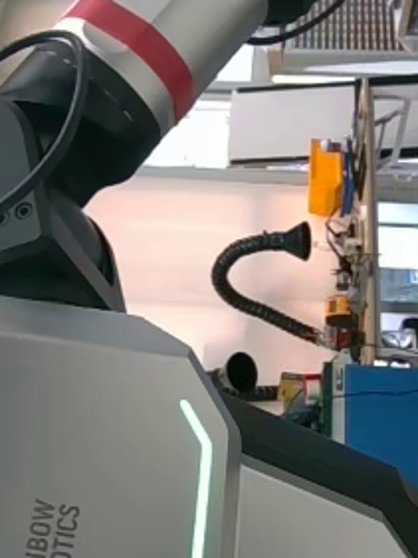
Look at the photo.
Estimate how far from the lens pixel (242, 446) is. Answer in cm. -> About 33 cm
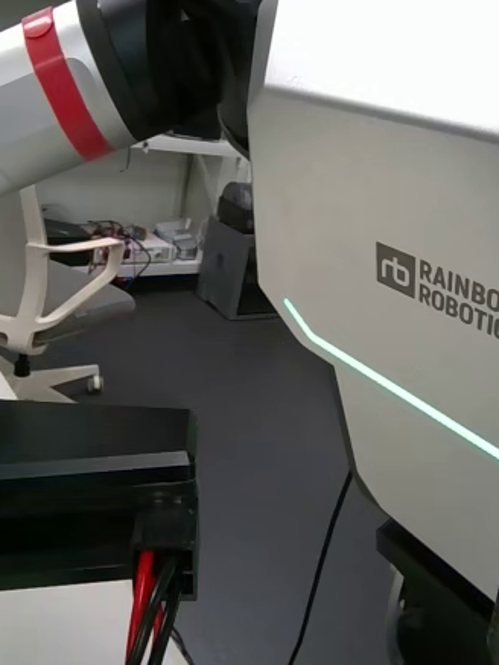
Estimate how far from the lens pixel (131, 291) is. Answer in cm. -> About 352 cm
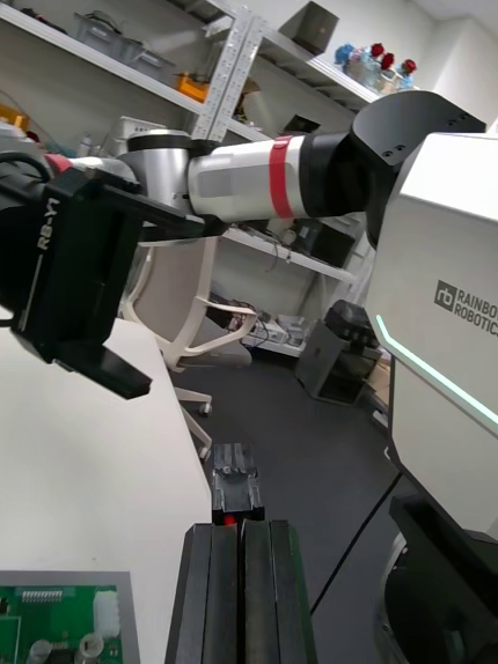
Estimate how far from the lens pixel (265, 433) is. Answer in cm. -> About 263 cm
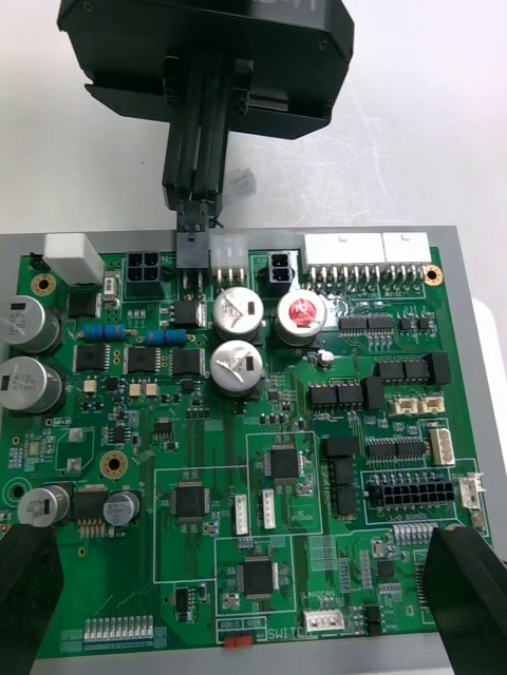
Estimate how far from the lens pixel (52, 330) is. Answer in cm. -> About 15 cm
